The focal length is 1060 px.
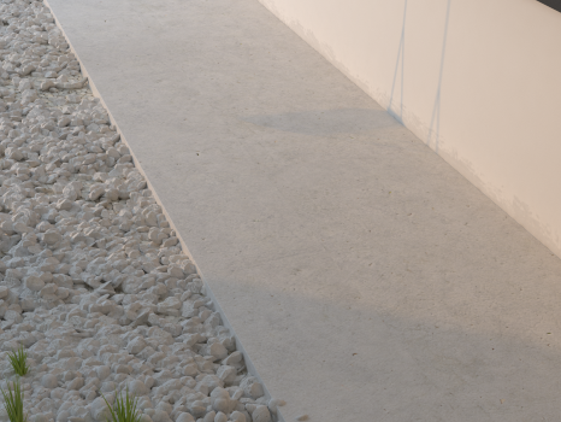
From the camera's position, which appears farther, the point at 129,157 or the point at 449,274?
the point at 129,157

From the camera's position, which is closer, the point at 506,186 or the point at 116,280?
the point at 116,280

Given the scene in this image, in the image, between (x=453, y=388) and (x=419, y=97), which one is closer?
(x=453, y=388)

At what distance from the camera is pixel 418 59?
400 cm

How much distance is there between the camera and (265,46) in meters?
5.01

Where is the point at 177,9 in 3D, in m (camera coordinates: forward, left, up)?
(5.50, 0.53, 1.03)

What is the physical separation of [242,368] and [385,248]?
0.73 meters

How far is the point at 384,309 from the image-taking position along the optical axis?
2922 mm

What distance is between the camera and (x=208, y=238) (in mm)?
3260

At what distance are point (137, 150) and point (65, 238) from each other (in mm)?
686

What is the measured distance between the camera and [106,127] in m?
4.12

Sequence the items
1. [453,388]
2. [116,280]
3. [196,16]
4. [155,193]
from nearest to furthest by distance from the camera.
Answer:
[453,388], [116,280], [155,193], [196,16]

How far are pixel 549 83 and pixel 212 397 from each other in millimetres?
1438

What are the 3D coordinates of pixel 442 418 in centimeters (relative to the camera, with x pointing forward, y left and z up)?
(248, -38, -49)

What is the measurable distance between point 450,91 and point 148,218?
3.88ft

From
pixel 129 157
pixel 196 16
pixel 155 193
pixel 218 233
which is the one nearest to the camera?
pixel 218 233

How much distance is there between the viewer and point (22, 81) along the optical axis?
177 inches

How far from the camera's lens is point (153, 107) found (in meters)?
4.23

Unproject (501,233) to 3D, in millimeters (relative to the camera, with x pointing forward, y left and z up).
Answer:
(3367, -705, -71)

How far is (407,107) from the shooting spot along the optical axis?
13.5 ft

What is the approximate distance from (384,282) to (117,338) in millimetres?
786

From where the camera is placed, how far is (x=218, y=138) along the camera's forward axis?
3.98 meters

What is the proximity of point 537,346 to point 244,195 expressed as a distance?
1173 mm
